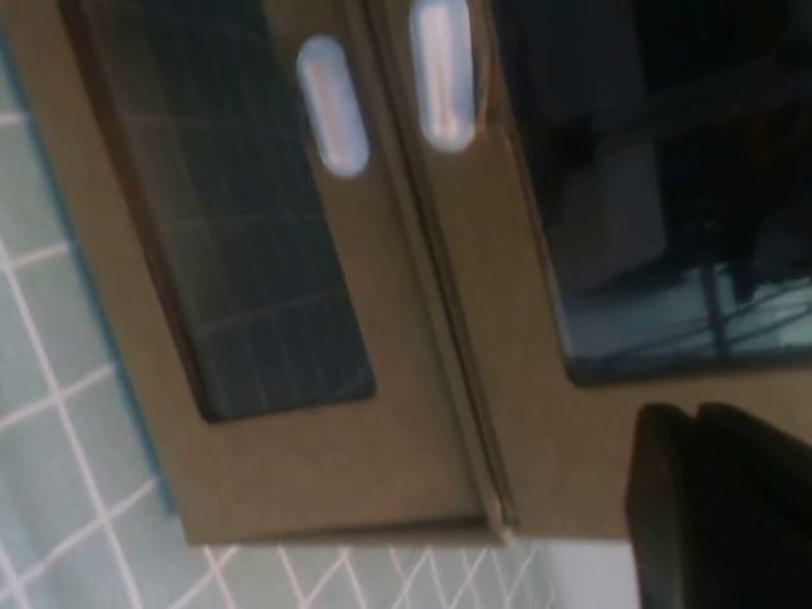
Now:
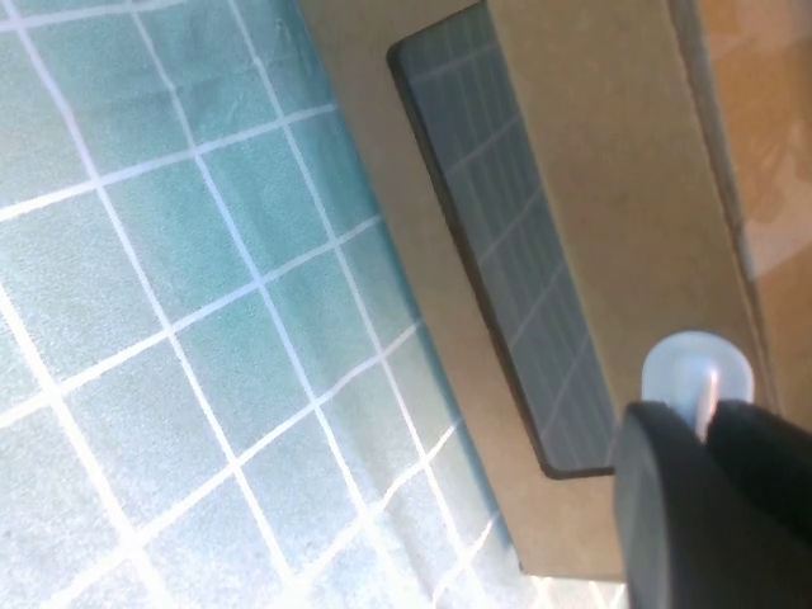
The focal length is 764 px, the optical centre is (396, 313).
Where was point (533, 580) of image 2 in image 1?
[205, 553]
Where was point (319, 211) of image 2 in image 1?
out of view
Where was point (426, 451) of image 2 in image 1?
[62, 386]
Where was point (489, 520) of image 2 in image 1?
[147, 480]
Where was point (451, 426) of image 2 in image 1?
[105, 366]
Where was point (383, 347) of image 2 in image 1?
[11, 260]
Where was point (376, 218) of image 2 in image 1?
[22, 119]
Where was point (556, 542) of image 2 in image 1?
[217, 499]
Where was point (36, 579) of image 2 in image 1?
out of view
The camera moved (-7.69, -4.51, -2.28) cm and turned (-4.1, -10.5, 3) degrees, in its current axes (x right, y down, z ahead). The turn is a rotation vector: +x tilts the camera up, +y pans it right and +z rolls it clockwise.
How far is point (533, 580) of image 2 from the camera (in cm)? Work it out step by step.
In image 1: (205, 553)
Lens distortion: small
With the camera's turn undone = (205, 553) rotated by (4.1, 10.5, -3) degrees = (362, 494)
Disparity in x = 362 - 533 = -171 px
Pixels from centre = 362 - 396 = -34 px
Depth = (focal length · move right - pixels from centre · move ahead) / disparity = (764 · (-7.69) - (-34) · (-2.28)) / (-171) = (-5875.16 - 77.52) / (-171) = -5952.68 / (-171) = 34.8 cm
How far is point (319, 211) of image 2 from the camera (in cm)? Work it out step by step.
In image 1: out of view, so can't triangulate
Depth by eye ≈ 28.9 cm
